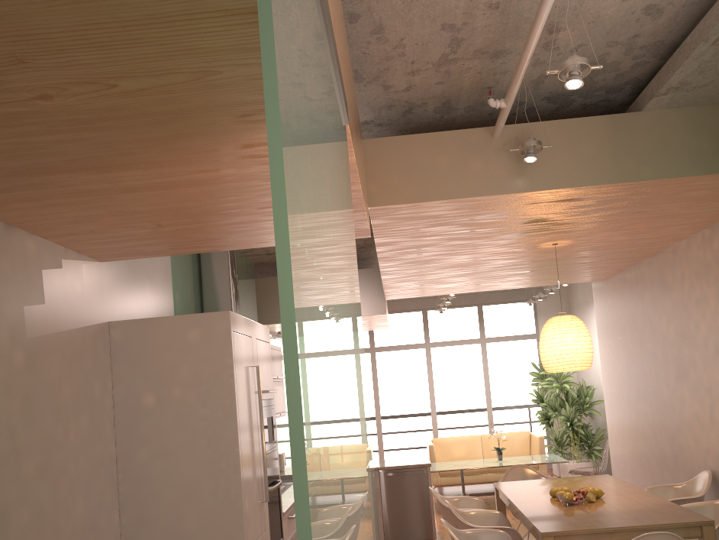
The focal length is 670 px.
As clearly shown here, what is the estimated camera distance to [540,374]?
37.9 ft

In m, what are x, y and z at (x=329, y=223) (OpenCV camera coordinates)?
(-0.05, -0.08, 1.14)

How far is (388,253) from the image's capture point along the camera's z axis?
5322mm

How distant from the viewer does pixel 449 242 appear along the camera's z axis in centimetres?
508

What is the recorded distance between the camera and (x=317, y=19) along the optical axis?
4.33 ft

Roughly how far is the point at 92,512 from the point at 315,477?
10.7 ft

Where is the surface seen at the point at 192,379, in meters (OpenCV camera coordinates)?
(-0.97, 0.63, 3.86)

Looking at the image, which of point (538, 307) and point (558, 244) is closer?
point (558, 244)

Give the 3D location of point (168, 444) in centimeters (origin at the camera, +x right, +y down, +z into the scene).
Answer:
(-110, 100, 381)

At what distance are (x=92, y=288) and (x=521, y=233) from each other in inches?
116

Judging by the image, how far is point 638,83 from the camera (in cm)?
405

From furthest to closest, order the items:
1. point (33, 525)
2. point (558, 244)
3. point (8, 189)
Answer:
1. point (558, 244)
2. point (33, 525)
3. point (8, 189)

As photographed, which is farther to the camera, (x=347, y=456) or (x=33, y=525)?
(x=33, y=525)

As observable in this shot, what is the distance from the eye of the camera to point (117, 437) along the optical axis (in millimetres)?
3830

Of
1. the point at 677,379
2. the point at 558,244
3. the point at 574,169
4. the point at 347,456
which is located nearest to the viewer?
the point at 347,456

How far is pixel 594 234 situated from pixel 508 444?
6.38m

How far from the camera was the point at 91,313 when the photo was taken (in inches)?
147

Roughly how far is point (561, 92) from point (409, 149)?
3.18 ft

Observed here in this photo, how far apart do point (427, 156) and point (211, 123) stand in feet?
6.57

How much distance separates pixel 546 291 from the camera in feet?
40.7

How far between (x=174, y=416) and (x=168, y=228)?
1.16m

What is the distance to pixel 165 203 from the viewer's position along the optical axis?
2923mm

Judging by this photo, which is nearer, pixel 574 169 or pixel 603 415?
pixel 574 169
